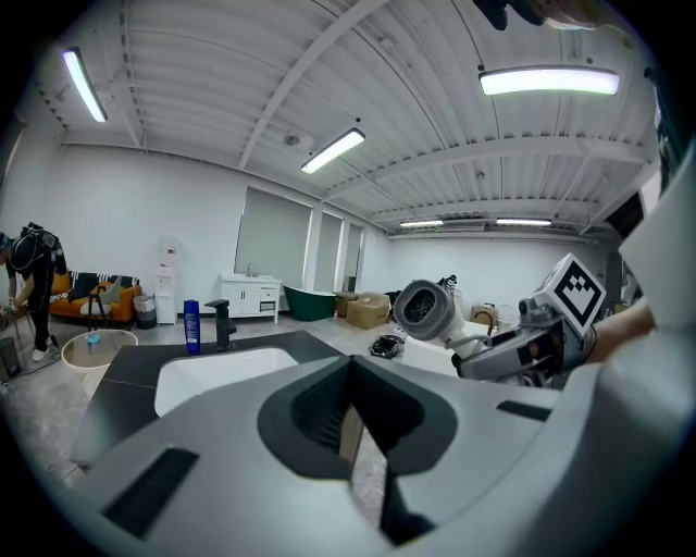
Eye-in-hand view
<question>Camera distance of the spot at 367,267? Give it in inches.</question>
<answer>From the lens, the spot at 367,267 is about 198.5 inches away.</answer>
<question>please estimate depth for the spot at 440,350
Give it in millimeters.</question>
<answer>The distance from the camera to the spot at 440,350 is 1177 millimeters.</answer>
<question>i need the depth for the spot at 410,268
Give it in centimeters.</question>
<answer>Seen from the camera, the spot at 410,268 lies at a depth of 520.5 centimeters.</answer>
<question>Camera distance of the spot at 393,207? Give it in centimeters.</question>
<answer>In this image, the depth of the spot at 393,207 is roughly 396.9 centimeters.</answer>
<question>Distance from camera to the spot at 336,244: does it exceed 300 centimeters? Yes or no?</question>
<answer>yes</answer>
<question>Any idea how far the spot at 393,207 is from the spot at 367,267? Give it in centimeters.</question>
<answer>Measured in 3D, the distance from the spot at 393,207 to the spot at 367,267 is 192.8 centimeters.</answer>
